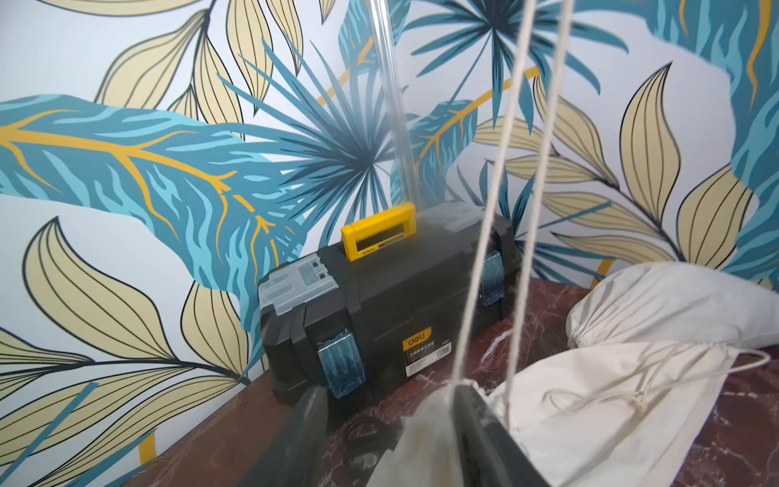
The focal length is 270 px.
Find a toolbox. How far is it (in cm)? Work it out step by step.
Position in the image: (361, 313)
Edges: (265, 350), (471, 270)
Apparent size = √((471 − 265)² + (350 − 270)²) = 221 px
Real size ≈ 29.6 cm
Distance from the camera = focal length × real size ÷ apparent size = 270 × 29.6 ÷ 221 = 36.2 cm
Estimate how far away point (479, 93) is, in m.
0.571
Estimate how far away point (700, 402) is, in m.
0.232
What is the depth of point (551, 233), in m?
0.593
